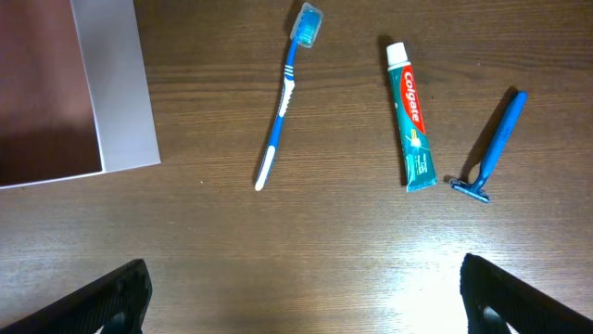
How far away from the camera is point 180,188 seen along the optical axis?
0.329 m

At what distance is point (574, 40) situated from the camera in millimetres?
295

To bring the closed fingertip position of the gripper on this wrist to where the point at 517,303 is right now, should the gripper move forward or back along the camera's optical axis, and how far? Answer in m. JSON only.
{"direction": "back", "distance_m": 0.026}

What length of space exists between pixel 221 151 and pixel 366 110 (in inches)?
6.23

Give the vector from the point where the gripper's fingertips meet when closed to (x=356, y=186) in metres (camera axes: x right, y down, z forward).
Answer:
(0.066, -0.013, 0.225)

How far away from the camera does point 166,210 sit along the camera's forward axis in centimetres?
33.3

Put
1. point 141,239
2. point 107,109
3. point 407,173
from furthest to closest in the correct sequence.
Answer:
point 141,239, point 407,173, point 107,109

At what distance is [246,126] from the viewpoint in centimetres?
31.9

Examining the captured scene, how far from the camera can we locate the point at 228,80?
315 mm

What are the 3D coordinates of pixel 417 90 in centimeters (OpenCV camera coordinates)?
(12.6, -7.7, 30.7)

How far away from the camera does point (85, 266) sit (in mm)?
344

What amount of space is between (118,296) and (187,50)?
294mm

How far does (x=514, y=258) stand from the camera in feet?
1.048

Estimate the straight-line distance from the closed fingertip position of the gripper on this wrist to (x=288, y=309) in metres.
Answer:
0.273

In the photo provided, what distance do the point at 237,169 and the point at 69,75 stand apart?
209 mm

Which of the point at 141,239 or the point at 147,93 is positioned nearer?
the point at 147,93

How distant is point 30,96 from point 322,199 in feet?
1.112

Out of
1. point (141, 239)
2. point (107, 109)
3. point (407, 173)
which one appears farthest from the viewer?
point (141, 239)

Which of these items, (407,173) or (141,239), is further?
(141,239)

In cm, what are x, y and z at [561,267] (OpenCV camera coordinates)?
(28.5, 10.8, 31.8)

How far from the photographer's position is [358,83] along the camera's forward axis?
309 mm

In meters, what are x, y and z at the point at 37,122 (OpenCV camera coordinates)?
(-0.283, -0.049, 0.329)

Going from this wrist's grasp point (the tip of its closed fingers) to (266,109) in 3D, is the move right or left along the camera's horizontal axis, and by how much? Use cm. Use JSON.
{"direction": "left", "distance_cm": 2.9}

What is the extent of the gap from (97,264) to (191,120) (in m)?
0.201

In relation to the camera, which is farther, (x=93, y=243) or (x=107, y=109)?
(x=93, y=243)

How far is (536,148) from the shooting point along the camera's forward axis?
0.307 m

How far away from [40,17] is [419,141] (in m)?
0.415
